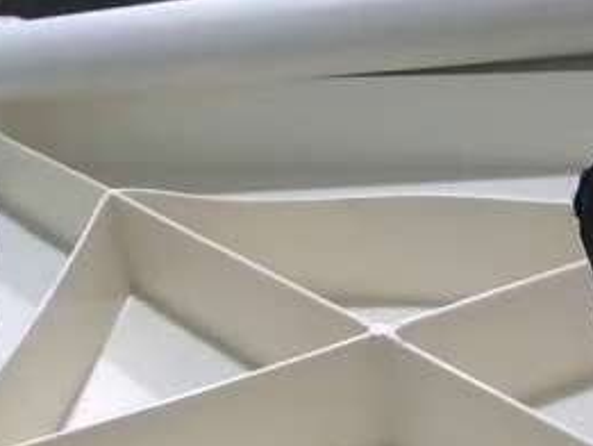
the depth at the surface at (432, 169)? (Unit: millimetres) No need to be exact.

roughly 273 mm

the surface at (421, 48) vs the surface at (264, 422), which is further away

the surface at (421, 48)

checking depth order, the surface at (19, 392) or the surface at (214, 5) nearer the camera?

the surface at (19, 392)

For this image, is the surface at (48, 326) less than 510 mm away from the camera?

yes

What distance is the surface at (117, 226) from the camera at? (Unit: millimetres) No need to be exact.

roughly 246 mm

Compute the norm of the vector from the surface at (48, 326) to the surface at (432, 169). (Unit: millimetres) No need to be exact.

roughly 120 mm

